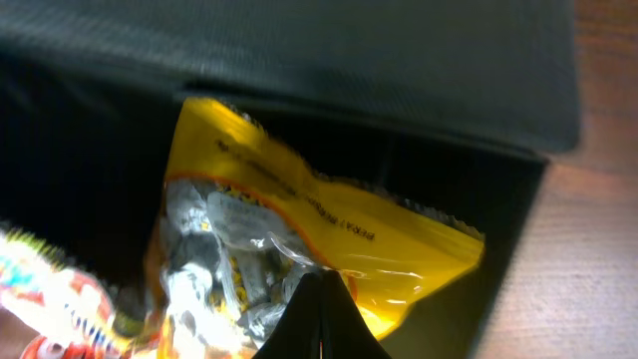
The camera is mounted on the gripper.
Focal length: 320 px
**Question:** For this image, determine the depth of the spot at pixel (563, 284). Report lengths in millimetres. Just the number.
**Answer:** 188

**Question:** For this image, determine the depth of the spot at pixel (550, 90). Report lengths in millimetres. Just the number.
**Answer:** 154

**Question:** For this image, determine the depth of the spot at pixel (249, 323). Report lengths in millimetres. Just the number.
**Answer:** 103

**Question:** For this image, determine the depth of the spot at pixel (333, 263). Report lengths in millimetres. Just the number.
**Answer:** 97

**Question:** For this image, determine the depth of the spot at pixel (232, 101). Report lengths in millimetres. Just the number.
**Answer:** 131

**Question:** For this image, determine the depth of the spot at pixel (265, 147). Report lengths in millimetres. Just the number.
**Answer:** 106

